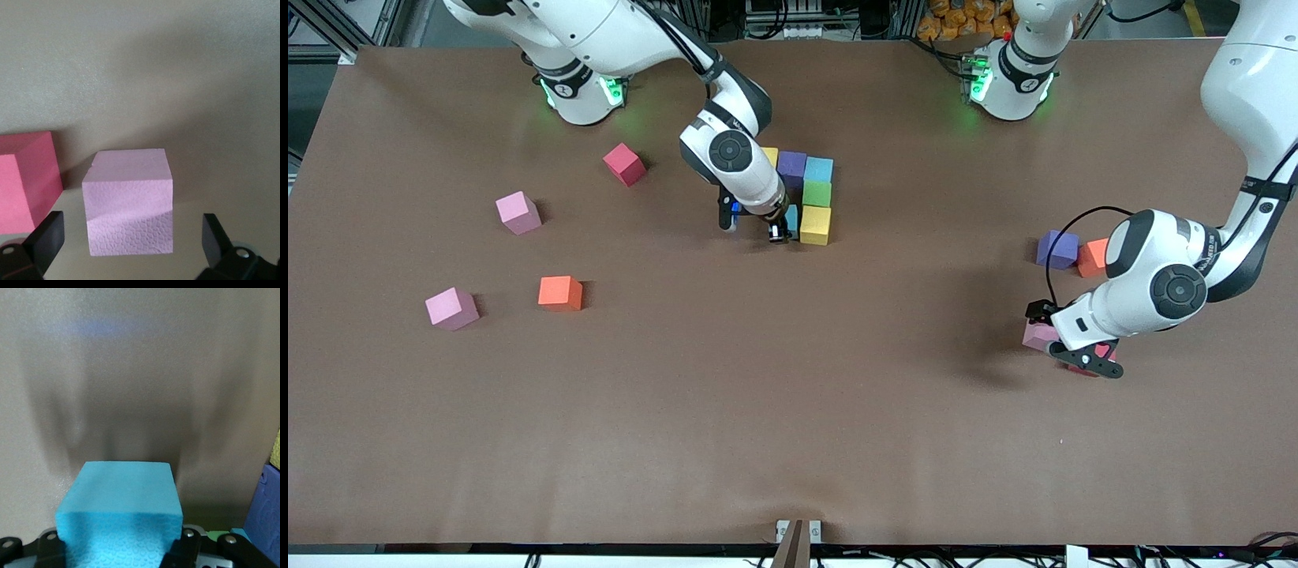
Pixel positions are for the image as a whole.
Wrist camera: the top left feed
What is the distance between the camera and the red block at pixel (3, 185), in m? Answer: 0.157 metres.
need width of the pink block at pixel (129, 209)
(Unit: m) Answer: 0.060 metres.
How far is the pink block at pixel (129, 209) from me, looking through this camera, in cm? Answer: 16.2 centimetres.
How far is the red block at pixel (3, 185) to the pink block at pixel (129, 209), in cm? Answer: 8.6 centimetres.
